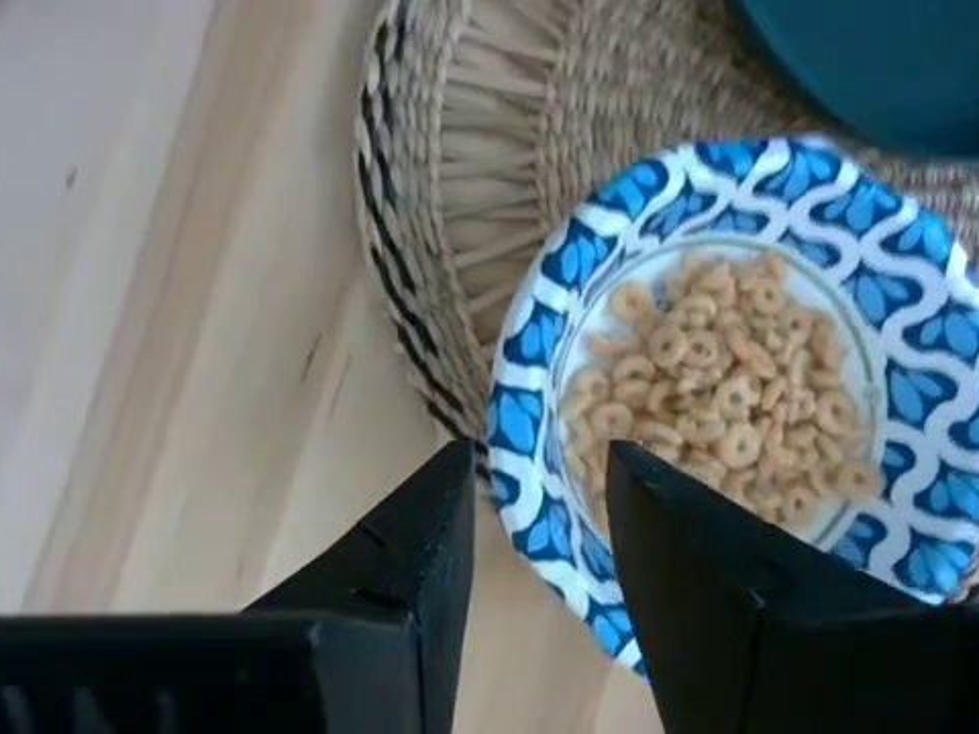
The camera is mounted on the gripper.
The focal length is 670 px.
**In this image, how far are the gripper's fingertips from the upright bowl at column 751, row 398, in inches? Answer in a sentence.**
The distance separating the upright bowl at column 751, row 398 from the fingertips is 5.9 inches.

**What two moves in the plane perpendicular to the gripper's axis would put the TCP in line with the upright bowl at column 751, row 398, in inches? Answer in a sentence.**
The gripper should go 3.2 inches to the right and 1.4 inches down.

